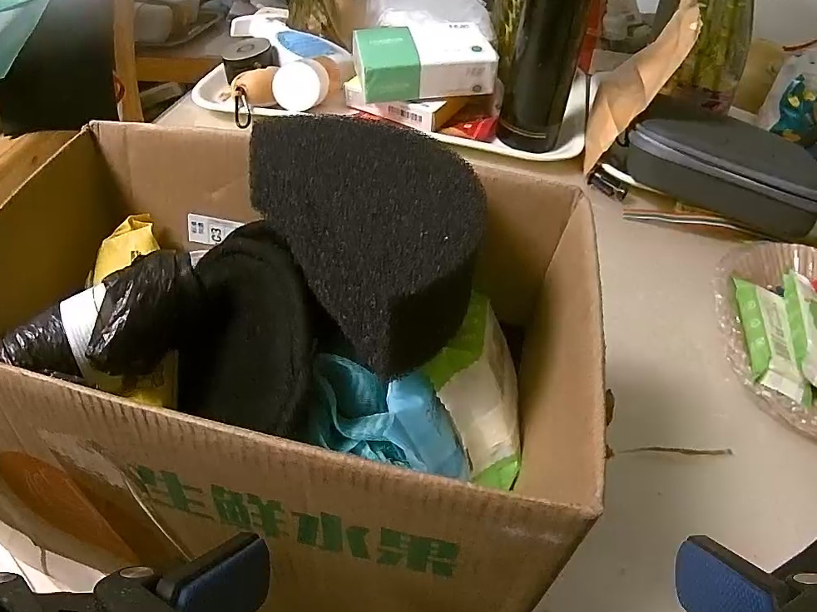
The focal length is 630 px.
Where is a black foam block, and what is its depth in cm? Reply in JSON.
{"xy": [380, 215], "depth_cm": 20.1}
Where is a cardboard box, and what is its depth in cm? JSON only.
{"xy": [389, 565], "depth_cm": 19.6}
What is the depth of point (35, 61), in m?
0.542
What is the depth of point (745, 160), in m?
0.511
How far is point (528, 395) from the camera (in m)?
0.272
